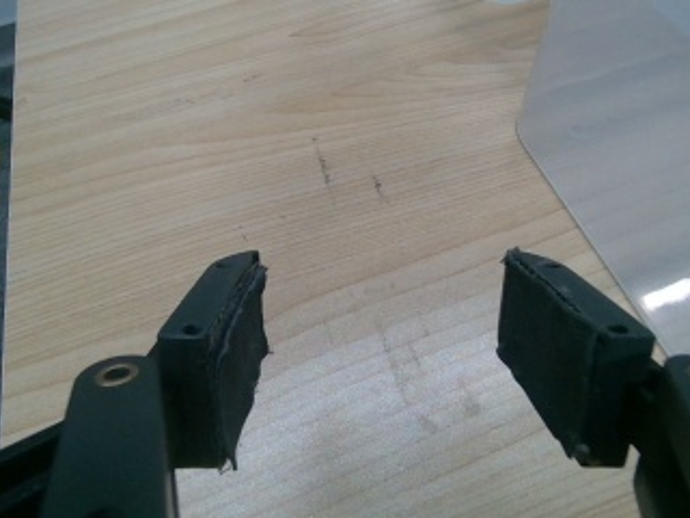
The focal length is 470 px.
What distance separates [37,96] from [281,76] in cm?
13.9

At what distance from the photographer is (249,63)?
0.26 meters

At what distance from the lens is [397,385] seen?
171 millimetres

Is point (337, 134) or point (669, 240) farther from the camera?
point (337, 134)

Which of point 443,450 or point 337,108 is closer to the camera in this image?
point 443,450

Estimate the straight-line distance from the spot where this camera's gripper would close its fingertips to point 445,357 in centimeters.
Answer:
7.3

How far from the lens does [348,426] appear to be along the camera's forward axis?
6.51 inches

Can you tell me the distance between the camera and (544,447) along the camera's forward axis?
0.516 feet

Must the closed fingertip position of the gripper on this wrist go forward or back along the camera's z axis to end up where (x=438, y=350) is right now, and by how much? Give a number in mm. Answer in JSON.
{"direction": "forward", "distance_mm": 62}

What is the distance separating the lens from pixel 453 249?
19.5cm

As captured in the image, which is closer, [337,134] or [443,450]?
[443,450]

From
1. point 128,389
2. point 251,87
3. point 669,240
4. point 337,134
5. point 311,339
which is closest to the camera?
point 128,389

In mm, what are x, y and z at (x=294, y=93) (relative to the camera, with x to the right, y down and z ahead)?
(-27, -86, 244)

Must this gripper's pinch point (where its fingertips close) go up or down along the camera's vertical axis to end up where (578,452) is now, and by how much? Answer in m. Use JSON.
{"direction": "down", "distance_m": 0.025}

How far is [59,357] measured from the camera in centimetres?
18.4

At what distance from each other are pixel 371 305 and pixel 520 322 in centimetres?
9.5

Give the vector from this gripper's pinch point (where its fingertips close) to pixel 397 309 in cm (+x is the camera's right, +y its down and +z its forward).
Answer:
(1.3, 1.3, 7.1)

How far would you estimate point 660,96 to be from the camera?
13.6 cm

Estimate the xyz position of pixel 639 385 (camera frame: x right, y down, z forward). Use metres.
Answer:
(0.045, 0.019, 0.072)

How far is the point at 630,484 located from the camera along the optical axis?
5.92 inches

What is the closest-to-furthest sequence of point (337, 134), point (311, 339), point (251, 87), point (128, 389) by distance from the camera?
1. point (128, 389)
2. point (311, 339)
3. point (337, 134)
4. point (251, 87)

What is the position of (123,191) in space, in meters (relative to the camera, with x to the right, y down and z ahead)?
(-0.106, -0.033, 0.222)

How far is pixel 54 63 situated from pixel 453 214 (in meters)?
0.25

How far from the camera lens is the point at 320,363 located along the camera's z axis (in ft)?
0.58

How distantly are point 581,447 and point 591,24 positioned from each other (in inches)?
5.43

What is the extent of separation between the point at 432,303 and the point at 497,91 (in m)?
0.12

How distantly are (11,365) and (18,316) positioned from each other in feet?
0.07
